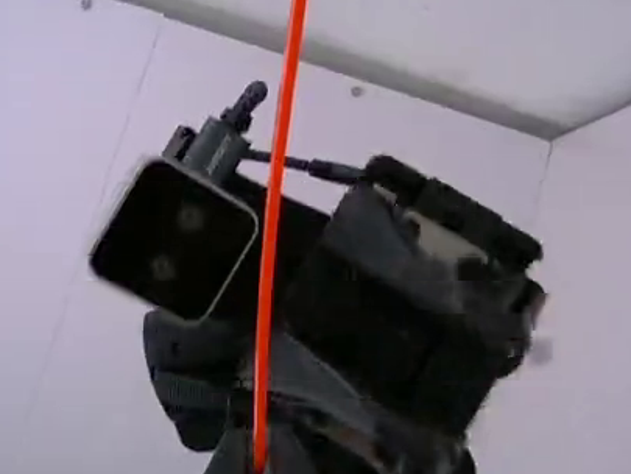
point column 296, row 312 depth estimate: 18.8 centimetres.
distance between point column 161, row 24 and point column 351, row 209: 77.8 centimetres.
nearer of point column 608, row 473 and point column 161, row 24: Point column 608, row 473.
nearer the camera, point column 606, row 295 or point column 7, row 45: Point column 606, row 295.
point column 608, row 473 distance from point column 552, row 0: 47.2 centimetres.
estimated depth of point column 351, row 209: 18.6 centimetres.
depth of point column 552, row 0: 65.3 centimetres.
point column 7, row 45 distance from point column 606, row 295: 83.3 centimetres.
